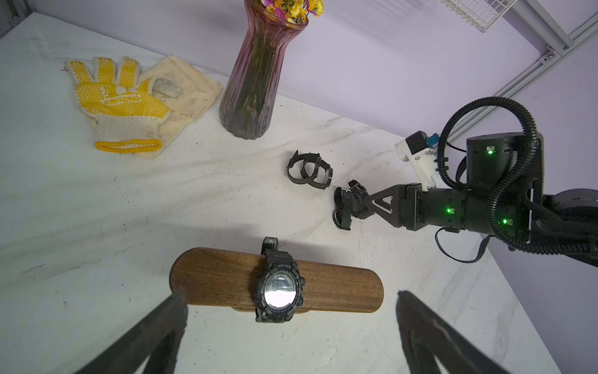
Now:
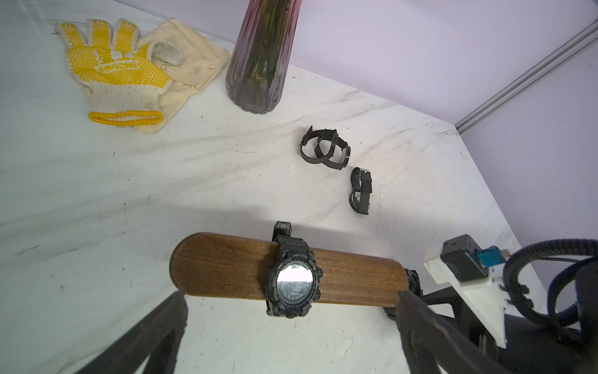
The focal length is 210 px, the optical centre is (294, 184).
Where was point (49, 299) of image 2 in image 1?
[52, 314]
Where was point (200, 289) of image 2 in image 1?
[196, 297]
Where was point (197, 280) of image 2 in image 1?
[194, 290]
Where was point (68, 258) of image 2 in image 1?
[71, 275]
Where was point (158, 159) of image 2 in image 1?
[156, 182]
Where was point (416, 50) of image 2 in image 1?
[389, 82]
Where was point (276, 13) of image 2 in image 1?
[264, 58]
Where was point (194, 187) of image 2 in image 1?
[189, 207]
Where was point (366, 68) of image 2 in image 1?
[346, 97]
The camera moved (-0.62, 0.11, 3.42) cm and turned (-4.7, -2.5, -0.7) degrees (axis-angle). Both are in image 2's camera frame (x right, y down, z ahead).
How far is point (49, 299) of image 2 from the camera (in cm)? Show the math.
Same point in image 1: (52, 314)
Lens distortion: small, but non-square pixels can throw off triangulation
Depth ≈ 19.0 cm
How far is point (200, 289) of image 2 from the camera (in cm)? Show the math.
Same point in image 1: (196, 297)
Lens distortion: small, but non-square pixels can throw off triangulation
Depth ≈ 17.1 cm
